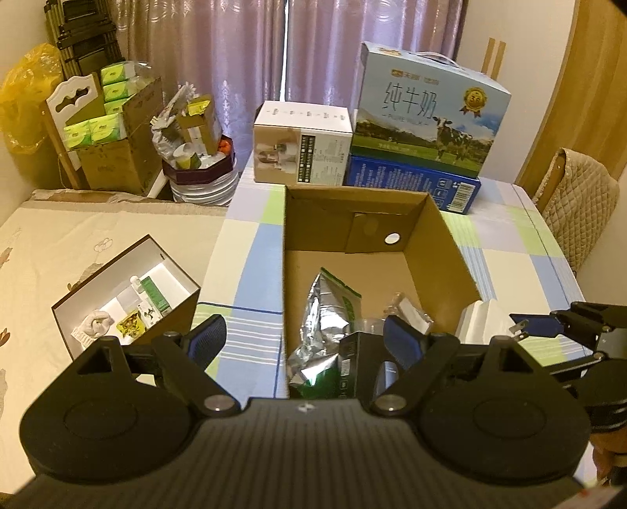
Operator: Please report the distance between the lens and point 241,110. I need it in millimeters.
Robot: About 1458 millimeters from the camera.
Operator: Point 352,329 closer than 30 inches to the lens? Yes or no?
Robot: yes
